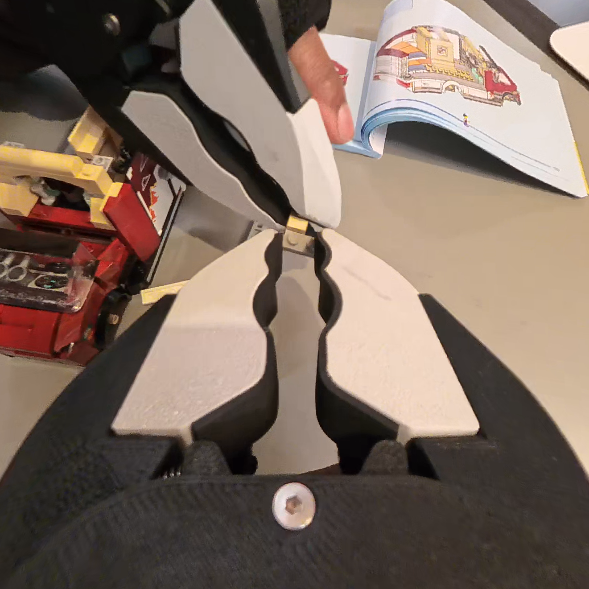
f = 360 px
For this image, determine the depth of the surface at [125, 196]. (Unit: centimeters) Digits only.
15.7
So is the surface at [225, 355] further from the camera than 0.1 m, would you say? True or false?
False
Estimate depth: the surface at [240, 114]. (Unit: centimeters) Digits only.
11.5
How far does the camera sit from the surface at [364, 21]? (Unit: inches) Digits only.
12.1
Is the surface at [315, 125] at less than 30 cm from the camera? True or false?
True
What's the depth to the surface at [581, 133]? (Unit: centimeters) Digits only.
26.7
